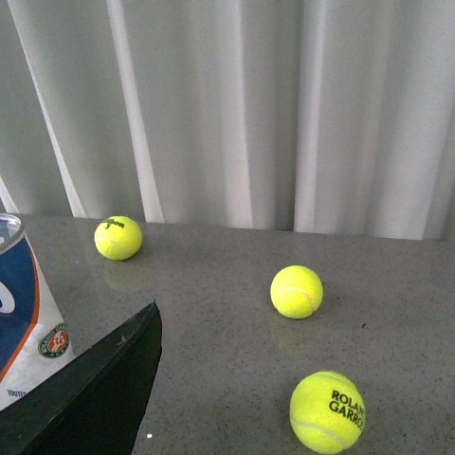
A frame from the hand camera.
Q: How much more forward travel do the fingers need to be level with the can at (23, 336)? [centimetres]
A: approximately 11.8cm
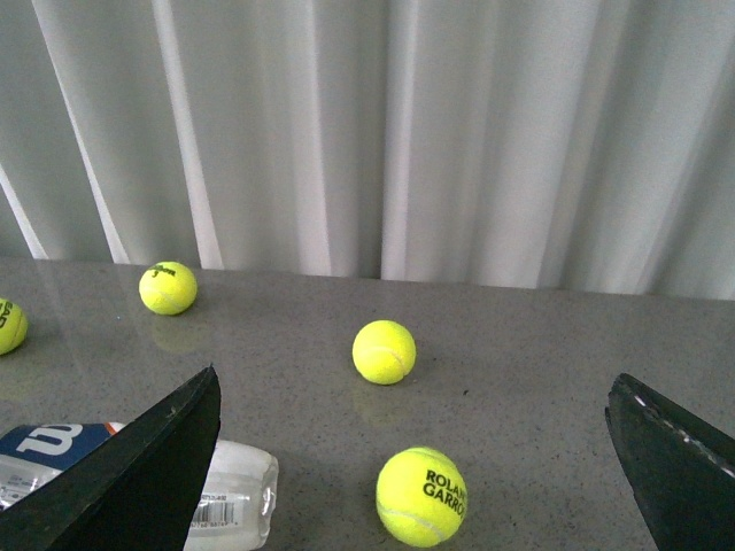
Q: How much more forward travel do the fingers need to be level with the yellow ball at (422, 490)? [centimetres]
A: approximately 12.7cm
